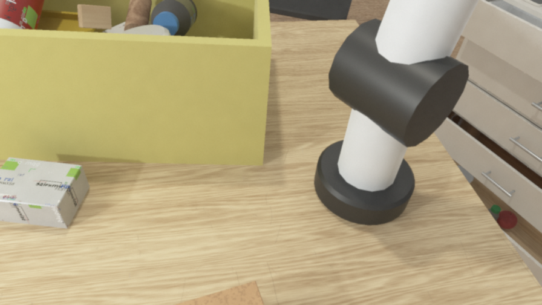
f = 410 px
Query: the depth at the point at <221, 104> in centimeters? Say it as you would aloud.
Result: Forty-six centimetres.
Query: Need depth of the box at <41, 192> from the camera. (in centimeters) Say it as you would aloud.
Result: Forty-three centimetres.
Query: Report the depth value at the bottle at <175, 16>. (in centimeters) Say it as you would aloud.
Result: Fifty-two centimetres.
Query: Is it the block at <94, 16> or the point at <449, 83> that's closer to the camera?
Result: The point at <449, 83>.
